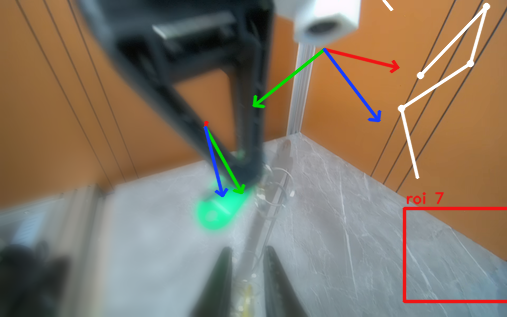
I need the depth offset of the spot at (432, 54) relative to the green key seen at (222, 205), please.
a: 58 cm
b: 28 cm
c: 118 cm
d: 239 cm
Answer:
b
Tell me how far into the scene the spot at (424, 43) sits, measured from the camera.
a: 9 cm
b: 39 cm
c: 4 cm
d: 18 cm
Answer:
b
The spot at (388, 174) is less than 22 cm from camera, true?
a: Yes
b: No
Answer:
b
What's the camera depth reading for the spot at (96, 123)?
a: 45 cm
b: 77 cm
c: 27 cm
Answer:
a
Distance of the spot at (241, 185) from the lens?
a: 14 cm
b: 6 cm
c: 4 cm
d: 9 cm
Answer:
d
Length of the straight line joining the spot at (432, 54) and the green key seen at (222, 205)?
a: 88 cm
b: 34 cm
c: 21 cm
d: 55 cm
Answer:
d
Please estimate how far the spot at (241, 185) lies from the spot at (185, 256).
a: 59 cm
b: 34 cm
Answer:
b
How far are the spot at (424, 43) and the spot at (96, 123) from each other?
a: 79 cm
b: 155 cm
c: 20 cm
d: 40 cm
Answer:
a
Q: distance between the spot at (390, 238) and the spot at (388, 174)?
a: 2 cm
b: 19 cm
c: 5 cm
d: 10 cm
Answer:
b
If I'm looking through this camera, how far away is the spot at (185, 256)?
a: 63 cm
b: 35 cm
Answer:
b
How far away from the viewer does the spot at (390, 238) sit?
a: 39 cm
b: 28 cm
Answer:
a
